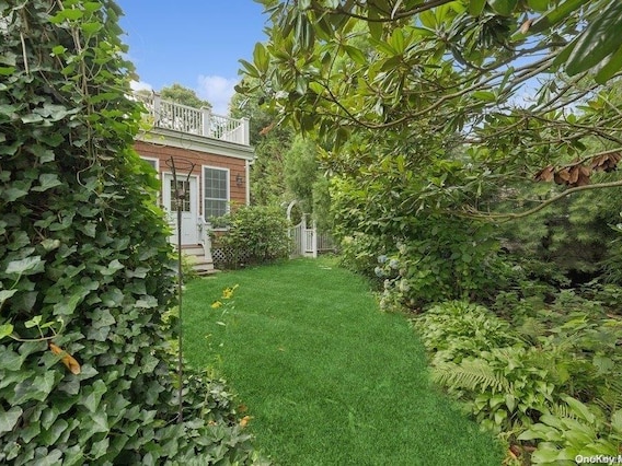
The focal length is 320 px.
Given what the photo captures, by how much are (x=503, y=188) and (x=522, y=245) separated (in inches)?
48.4

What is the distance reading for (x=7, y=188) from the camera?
3.32 feet

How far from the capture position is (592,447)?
145 centimetres

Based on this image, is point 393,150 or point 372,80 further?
point 393,150

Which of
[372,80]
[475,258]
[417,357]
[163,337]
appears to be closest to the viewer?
[163,337]

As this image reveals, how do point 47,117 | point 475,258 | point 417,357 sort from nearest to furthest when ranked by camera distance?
point 47,117 → point 417,357 → point 475,258

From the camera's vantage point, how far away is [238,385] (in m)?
2.40

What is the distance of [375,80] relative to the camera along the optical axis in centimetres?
177

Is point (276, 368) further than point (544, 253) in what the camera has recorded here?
No

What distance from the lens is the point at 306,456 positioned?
5.77ft

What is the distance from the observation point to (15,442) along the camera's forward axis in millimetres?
957

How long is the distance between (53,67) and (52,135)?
0.78 feet

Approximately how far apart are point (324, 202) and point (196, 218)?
3.51 meters

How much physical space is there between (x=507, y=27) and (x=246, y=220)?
7.44m

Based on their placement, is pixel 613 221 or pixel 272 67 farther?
pixel 613 221

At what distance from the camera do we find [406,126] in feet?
6.84

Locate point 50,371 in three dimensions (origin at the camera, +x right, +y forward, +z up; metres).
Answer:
(-0.81, 0.97, -0.43)

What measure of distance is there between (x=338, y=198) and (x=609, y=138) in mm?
3760

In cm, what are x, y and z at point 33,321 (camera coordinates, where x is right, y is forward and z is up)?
(-84, 95, -27)

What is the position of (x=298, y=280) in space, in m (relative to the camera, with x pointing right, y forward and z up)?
(-0.25, 6.30, -0.92)

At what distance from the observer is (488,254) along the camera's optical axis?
13.8 feet

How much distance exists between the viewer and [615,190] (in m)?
3.86

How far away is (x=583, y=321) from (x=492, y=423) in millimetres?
1133
